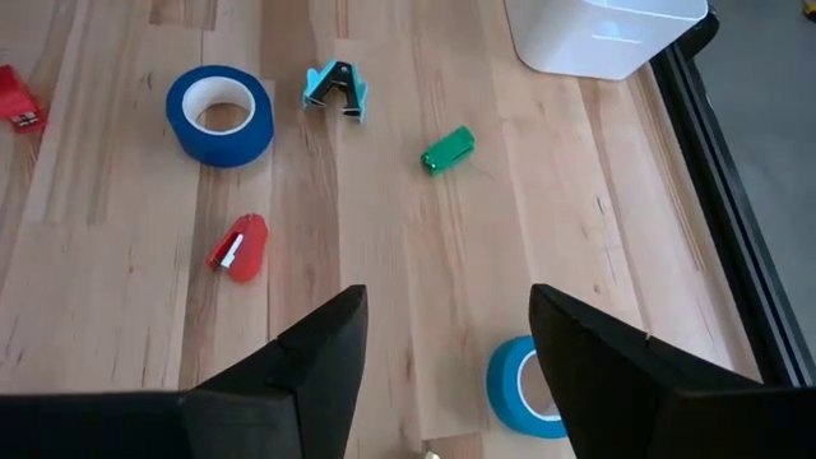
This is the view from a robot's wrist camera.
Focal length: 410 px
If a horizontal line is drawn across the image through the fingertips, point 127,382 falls below it.
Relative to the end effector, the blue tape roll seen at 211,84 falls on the left.
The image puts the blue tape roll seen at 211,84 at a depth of 26.5 centimetres.
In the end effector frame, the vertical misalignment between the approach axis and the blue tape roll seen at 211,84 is 5.0 centimetres up.
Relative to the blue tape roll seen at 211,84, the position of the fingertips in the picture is lower.
